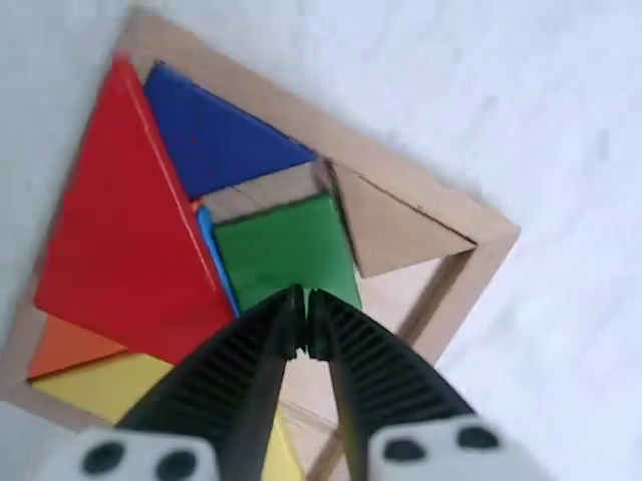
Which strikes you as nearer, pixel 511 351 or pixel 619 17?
pixel 619 17

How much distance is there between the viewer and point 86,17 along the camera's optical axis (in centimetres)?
12.3

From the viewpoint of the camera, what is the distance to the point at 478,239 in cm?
13.6

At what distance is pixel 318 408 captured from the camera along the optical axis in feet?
0.514

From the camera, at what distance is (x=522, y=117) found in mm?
135

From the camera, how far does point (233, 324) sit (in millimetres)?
110

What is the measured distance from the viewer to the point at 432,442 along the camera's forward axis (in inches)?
2.94

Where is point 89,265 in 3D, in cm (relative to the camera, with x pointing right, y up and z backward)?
(-7.3, -0.7, -13.8)

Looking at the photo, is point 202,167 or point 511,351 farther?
point 511,351

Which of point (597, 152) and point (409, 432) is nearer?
point (409, 432)

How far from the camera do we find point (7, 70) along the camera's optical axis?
12.6 centimetres

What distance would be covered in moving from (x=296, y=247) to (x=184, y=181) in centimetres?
3.8

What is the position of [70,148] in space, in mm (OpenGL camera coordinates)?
(-75, 27, -132)

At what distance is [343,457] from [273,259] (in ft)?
0.254

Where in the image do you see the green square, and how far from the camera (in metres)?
(286, 252), 0.137 metres

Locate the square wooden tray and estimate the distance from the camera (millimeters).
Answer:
(341, 150), 128 millimeters

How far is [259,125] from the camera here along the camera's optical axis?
0.125 metres

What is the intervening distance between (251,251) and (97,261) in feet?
0.153

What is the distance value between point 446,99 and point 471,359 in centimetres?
8.6
